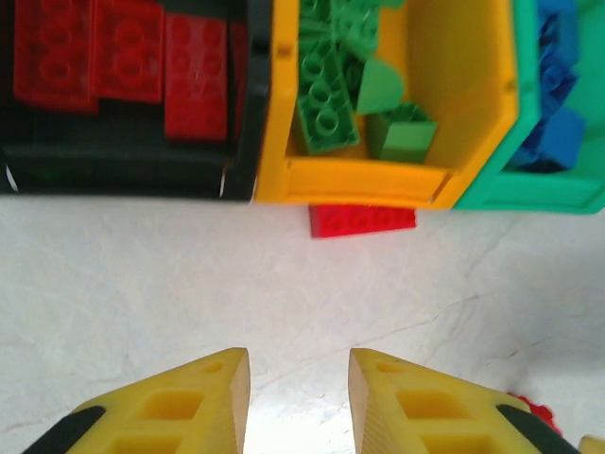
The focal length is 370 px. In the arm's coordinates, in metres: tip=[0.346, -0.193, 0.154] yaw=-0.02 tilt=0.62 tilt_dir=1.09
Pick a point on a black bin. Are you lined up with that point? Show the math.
Black bin: at (123, 175)
Where the gripper would land, going straight down: (229, 309)
Error right in the picture: about -0.054 m
Error up in the picture: about 0.067 m
Picture right, in the arm's axes = (cos(yaw), sin(yaw)) = (cos(-0.02), sin(-0.02)) = (1.000, -0.020)
Picture up, in the arm's axes = (-sin(yaw), cos(yaw)) = (0.020, 1.000)
Move = error right * picture right + error up * picture up = -0.054 * (1.000, -0.020) + 0.067 * (0.020, 1.000) = (-0.053, 0.068) m
Target = tip + move = (0.346, -0.193) + (-0.053, 0.068) = (0.293, -0.125) m
Length of the move = sqrt((-0.053)^2 + 0.068^2) = 0.086 m
Lined up (within 0.02 m)? 0.086 >= 0.02, so no
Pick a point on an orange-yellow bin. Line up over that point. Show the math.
Orange-yellow bin: at (364, 182)
Where the gripper would land, going straight down: (229, 309)
Error right in the picture: about 0.066 m
Error up in the picture: about 0.070 m
Picture right, in the arm's axes = (cos(yaw), sin(yaw)) = (cos(-0.02), sin(-0.02)) = (1.000, -0.020)
Picture up, in the arm's axes = (-sin(yaw), cos(yaw)) = (0.020, 1.000)
Move = error right * picture right + error up * picture up = 0.066 * (1.000, -0.020) + 0.070 * (0.020, 1.000) = (0.067, 0.069) m
Target = tip + move = (0.346, -0.193) + (0.067, 0.069) = (0.413, -0.124) m
Length of the move = sqrt(0.067^2 + 0.069^2) = 0.096 m
Lined up already (within 0.02 m)? 0.096 >= 0.02, so no
